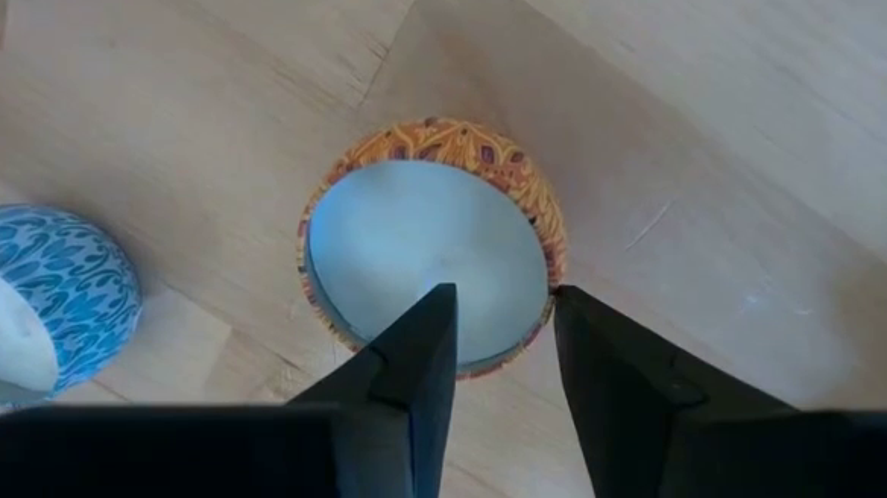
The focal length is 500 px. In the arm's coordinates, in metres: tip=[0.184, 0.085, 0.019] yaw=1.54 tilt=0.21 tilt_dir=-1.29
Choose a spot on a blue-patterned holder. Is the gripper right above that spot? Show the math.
Blue-patterned holder: at (50, 254)
Where the gripper would land: (513, 305)
Gap right in the image ≈ -0.136 m
Gap up in the image ≈ -0.005 m (measured parallel to the ground, though from here the point appears above the landing spot)
Image right, in the arm's axes = (cos(yaw), sin(yaw)) = (cos(1.54), sin(1.54)) = (0.031, 1.000)
Image up, in the arm's axes = (-sin(yaw), cos(yaw)) = (-1.000, 0.031)
Move = gap right × image right + gap up × image up = -0.136 × (0.031, 1.000) + (-0.005) × (-1.000, 0.031) = (0.001, -0.136) m
Goal = tip + move = (0.184, 0.085) + (0.001, -0.136) = (0.185, -0.051) m
Distance to move = √(0.001² + (-0.136)²) = 0.136 m
Lined up (within 0.02 m)? 0.136 ≥ 0.02, so no
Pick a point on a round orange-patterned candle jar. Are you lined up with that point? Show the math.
Round orange-patterned candle jar: at (432, 211)
Where the gripper would land: (513, 305)
Gap right in the image ≈ -0.019 m
Gap up in the image ≈ 0.021 m
Image right, in the arm's axes = (cos(yaw), sin(yaw)) = (cos(1.54), sin(1.54)) = (0.031, 1.000)
Image up, in the arm's axes = (-sin(yaw), cos(yaw)) = (-1.000, 0.031)
Move = gap right × image right + gap up × image up = -0.019 × (0.031, 1.000) + 0.021 × (-1.000, 0.031) = (-0.022, -0.018) m
Goal = tip + move = (0.184, 0.085) + (-0.022, -0.018) = (0.162, 0.067) m
Distance to move = √((-0.022)² + (-0.018)²) = 0.028 m
Lined up (within 0.02 m)? 0.028 ≥ 0.02, so no
